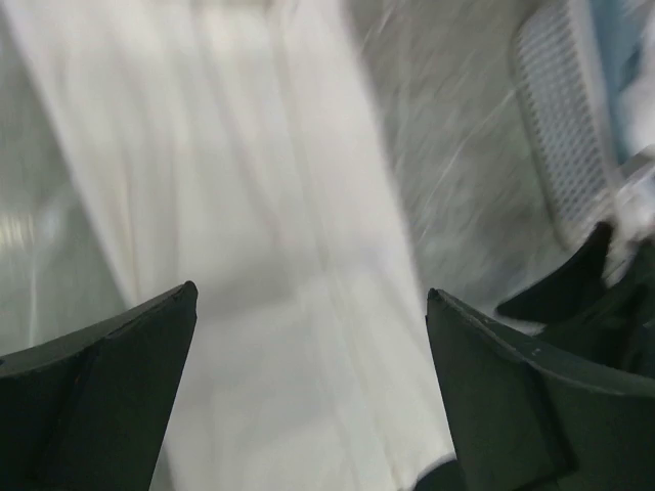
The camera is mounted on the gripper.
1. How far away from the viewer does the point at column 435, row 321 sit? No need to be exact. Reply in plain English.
Depth: 14 centimetres.
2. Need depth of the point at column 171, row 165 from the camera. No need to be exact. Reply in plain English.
It's 26 centimetres away.
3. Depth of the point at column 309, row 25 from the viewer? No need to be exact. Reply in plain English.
Close to 33 centimetres.
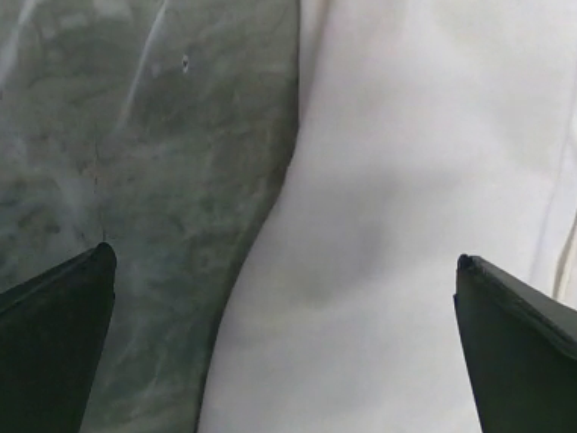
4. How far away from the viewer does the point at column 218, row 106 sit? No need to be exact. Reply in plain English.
Depth: 17 centimetres.
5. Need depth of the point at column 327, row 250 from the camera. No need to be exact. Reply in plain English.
It's 20 centimetres away.
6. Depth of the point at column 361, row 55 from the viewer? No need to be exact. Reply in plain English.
Close to 18 centimetres.
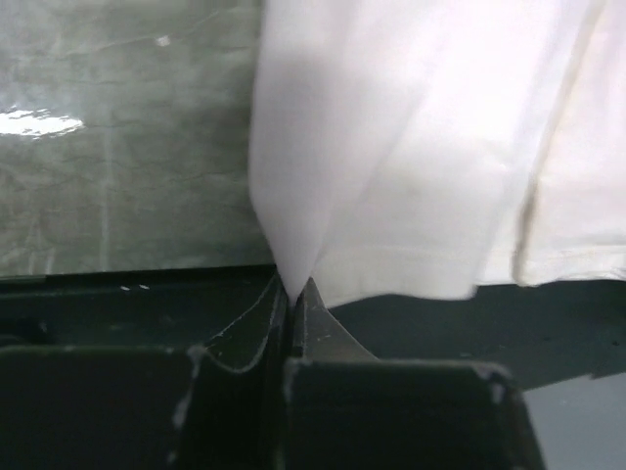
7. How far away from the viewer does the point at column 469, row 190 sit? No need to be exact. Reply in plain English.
Depth: 18 centimetres.
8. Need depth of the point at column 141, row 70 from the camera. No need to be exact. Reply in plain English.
It's 12 centimetres away.
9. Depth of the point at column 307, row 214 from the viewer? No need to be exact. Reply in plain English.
Close to 16 centimetres.
